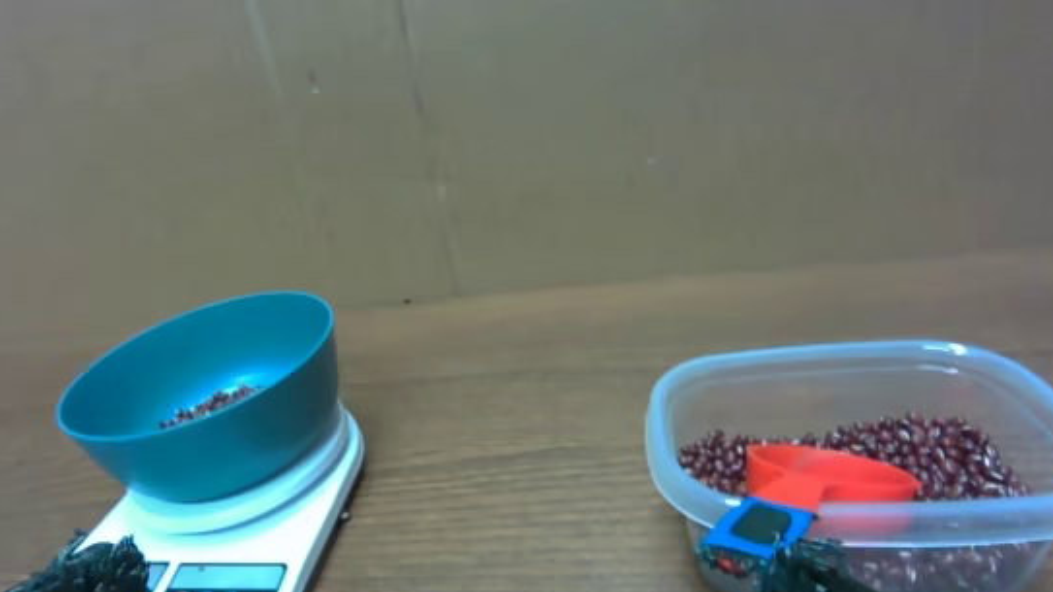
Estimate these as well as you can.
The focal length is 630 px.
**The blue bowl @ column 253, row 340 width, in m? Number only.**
0.139

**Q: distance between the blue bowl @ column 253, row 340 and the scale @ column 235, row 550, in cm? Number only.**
16.7

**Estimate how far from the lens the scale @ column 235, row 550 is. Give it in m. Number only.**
0.346

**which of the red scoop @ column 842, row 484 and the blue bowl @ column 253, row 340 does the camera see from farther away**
blue bowl

